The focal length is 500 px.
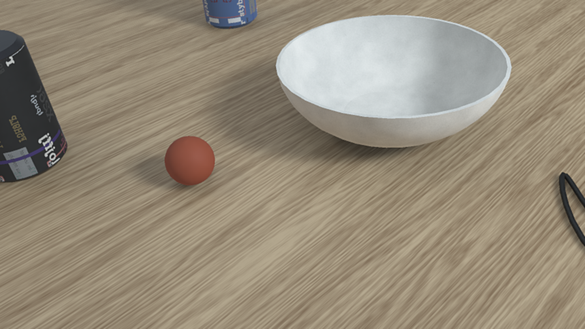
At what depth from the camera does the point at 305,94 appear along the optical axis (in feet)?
1.54

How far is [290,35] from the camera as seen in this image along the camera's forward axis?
63.6cm

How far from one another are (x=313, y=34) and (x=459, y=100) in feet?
0.51

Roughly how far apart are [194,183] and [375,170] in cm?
14.6

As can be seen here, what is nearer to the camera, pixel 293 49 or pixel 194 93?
pixel 293 49

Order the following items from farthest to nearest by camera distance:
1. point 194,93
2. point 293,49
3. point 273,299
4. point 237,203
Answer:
point 194,93 → point 293,49 → point 237,203 → point 273,299

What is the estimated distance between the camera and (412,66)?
1.663 feet

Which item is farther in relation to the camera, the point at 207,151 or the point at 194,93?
the point at 194,93

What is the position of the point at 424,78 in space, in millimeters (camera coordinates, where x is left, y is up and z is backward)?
(-132, 87, -497)

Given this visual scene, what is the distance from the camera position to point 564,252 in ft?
1.06

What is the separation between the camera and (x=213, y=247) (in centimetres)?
34.9

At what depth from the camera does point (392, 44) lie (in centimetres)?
51.5

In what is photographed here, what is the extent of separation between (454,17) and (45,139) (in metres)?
0.51

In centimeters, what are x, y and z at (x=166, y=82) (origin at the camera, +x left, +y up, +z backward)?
(14.2, 9.2, -55.5)

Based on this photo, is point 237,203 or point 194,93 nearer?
point 237,203

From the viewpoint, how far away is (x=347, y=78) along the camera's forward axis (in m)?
0.51

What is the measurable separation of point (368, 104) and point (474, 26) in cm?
23.7

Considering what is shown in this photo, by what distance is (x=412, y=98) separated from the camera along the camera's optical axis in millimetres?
484

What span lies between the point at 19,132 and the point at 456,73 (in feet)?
1.28

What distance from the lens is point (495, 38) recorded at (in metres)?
0.59

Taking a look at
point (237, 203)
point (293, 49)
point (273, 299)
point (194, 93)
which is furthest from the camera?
point (194, 93)

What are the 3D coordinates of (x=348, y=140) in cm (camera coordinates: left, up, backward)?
(-4.5, 2.0, -39.8)

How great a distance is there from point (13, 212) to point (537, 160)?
422 millimetres
